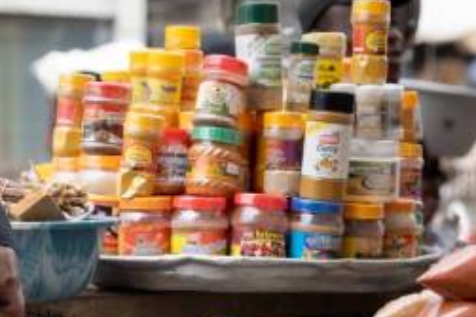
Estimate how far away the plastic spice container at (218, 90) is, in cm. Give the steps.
Endpoints: (222, 55), (222, 119)
Real size ~ 13.3 cm
Apparent size = 119 - 55 = 64 px
Focal length ~ 1500 px
Distance from the camera = focal length * real size / apparent size = 1500 * 13.3 / 64 = 311.7 cm
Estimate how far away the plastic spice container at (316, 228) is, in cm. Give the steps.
Endpoints: (314, 199), (314, 259)
Real size ~ 12.4 cm
Apparent size = 259 - 199 = 60 px
Distance from the camera = focal length * real size / apparent size = 1500 * 12.4 / 60 = 310.0 cm
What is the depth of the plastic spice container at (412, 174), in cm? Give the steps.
Endpoints: (412, 142), (409, 198)
Real size ~ 12.9 cm
Apparent size = sqrt((412 - 409)**2 + (198 - 142)**2) = 56 px
Distance from the camera = focal length * real size / apparent size = 1500 * 12.9 / 56 = 345.5 cm
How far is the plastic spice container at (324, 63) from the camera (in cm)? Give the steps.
Endpoints: (324, 32), (324, 88)
Real size ~ 12.1 cm
Apparent size = 88 - 32 = 56 px
Distance from the camera = focal length * real size / apparent size = 1500 * 12.1 / 56 = 324.1 cm
